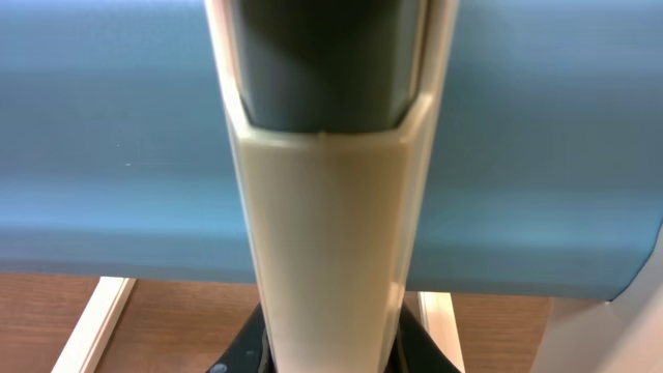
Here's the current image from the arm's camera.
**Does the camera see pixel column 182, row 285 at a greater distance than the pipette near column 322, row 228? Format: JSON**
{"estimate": true}

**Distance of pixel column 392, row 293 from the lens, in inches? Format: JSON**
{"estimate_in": 2.4}

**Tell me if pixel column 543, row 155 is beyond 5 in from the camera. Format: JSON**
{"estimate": false}

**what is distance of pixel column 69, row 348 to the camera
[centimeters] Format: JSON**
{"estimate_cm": 27.2}

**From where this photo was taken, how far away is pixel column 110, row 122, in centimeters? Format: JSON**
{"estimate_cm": 6.6}

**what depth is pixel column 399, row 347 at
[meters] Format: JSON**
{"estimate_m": 0.071}

